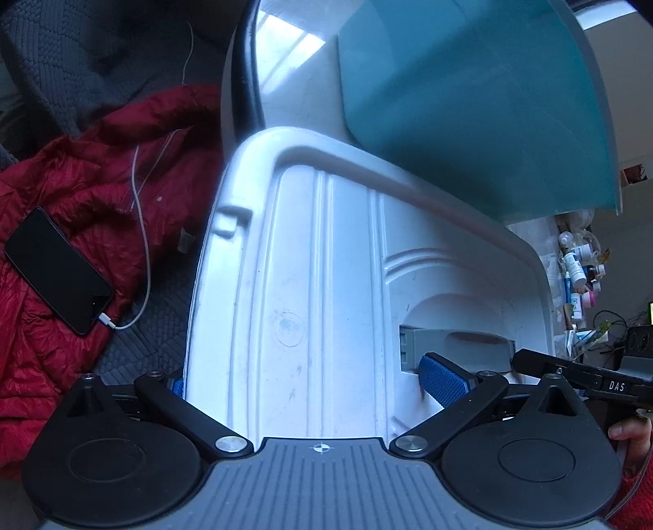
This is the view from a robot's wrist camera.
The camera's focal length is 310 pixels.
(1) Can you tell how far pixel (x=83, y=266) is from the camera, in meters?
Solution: I'd estimate 0.30 m.
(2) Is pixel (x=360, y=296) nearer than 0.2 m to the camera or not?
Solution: Yep
